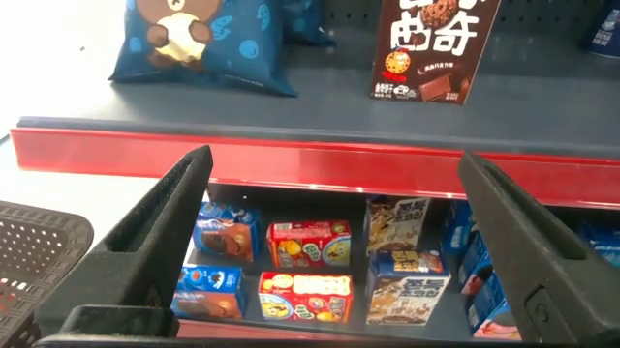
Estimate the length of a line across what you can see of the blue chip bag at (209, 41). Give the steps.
Actual size ≈ 14.2 cm
Edges: (125, 35), (281, 47)
Apparent size = √((281 - 125)² + (47 - 35)²) = 156 px
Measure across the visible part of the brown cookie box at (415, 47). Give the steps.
Actual size ≈ 8.6 cm
Edges: (378, 45), (481, 52)
Apparent size = √((481 - 378)² + (52 - 45)²) = 103 px
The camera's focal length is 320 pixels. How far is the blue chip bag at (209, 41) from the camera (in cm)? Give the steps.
Depth = focal length · actual size / apparent size = 320 · 14.2 / 156 = 29.1 cm
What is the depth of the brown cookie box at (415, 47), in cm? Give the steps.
Depth = focal length · actual size / apparent size = 320 · 8.6 / 103 = 26.7 cm
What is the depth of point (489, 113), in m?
0.291
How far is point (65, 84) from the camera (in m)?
0.327
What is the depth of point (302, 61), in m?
0.372
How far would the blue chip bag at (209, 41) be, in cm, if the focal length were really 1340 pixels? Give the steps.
Depth = focal length · actual size / apparent size = 1340 · 14.2 / 156 = 122.0 cm
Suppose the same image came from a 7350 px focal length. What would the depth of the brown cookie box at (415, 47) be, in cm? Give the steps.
Depth = focal length · actual size / apparent size = 7350 · 8.6 / 103 = 613.7 cm
